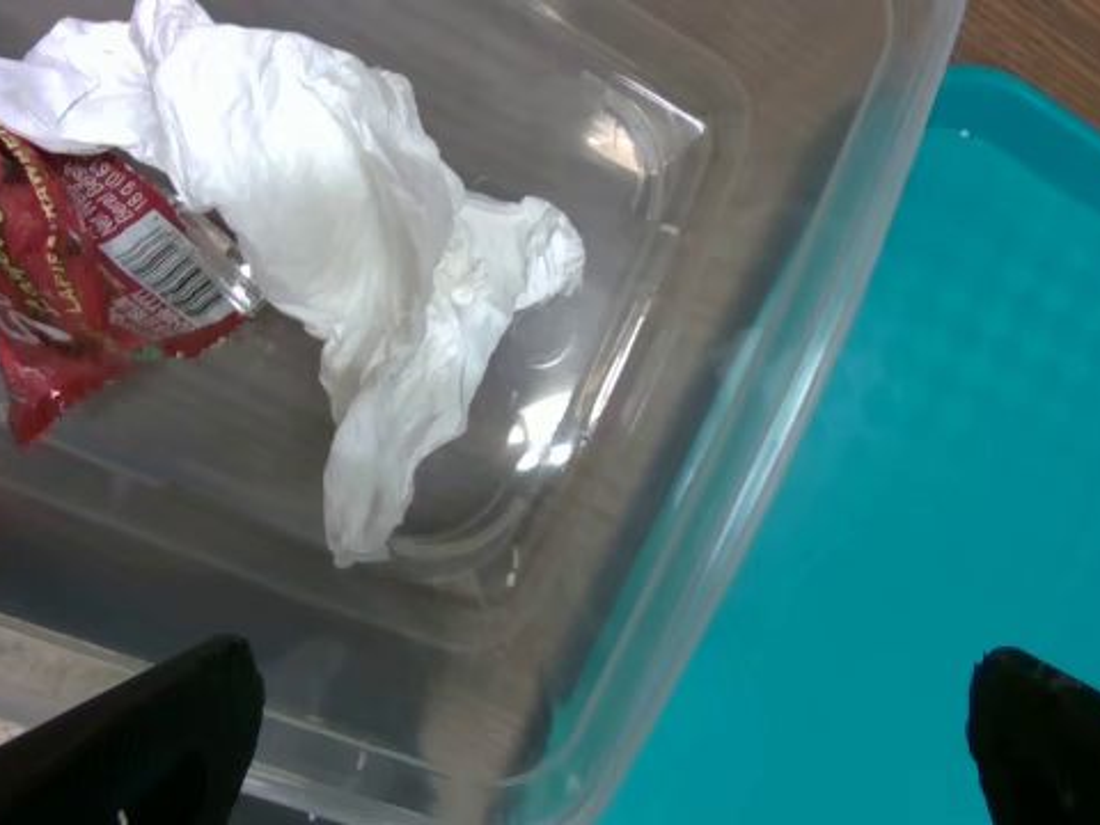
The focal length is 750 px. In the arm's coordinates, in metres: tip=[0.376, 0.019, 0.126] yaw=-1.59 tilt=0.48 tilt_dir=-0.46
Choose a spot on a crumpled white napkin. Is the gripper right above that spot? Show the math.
Crumpled white napkin: pixel (333, 241)
Going straight down, the gripper lands at: (521, 514)
Offset right in the picture ~ -0.046 m
Offset up in the picture ~ 0.070 m
Picture right, in the arm's axes = (cos(yaw), sin(yaw)) = (cos(-1.59), sin(-1.59)) = (-0.019, -1.000)
Picture up, in the arm's axes = (-sin(yaw), cos(yaw)) = (1.000, -0.019)
Move = offset right * picture right + offset up * picture up = -0.046 * (-0.019, -1.000) + 0.070 * (1.000, -0.019) = (0.071, 0.045) m
New position = tip + move = (0.376, 0.019) + (0.071, 0.045) = (0.447, 0.064) m
Length of the move = sqrt(0.071**2 + 0.045**2) = 0.084 m
Lined up (within 0.02 m)? 0.084 >= 0.02, so no
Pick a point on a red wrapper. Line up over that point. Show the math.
Red wrapper: pixel (72, 260)
Going straight down, the gripper lands at: (521, 514)
Offset right in the picture ~ -0.105 m
Offset up in the picture ~ 0.066 m
Picture right, in the arm's axes = (cos(yaw), sin(yaw)) = (cos(-1.59), sin(-1.59)) = (-0.019, -1.000)
Picture up, in the arm's axes = (-sin(yaw), cos(yaw)) = (1.000, -0.019)
Move = offset right * picture right + offset up * picture up = -0.105 * (-0.019, -1.000) + 0.066 * (1.000, -0.019) = (0.068, 0.104) m
New position = tip + move = (0.376, 0.019) + (0.068, 0.104) = (0.444, 0.123) m
Length of the move = sqrt(0.068**2 + 0.104**2) = 0.124 m
Lined up already (within 0.02 m)? 0.124 >= 0.02, so no
